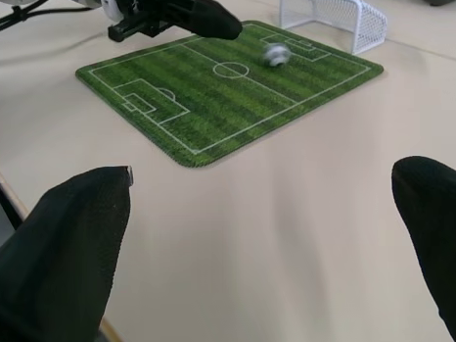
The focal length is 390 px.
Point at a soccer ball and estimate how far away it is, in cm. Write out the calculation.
Location: (276, 53)
Endpoints: (263, 55), (291, 55)
Span in pixels = 291 - 263 = 28 px
Real span ≈ 2.8 cm
Distance from the camera = focal length * real span / span in pixels = 390 * 2.8 / 28 = 39.0 cm
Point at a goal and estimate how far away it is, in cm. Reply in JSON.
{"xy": [349, 17], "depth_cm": 41.7}
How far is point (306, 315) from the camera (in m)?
0.170
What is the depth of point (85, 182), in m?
0.084
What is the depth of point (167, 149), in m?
0.267
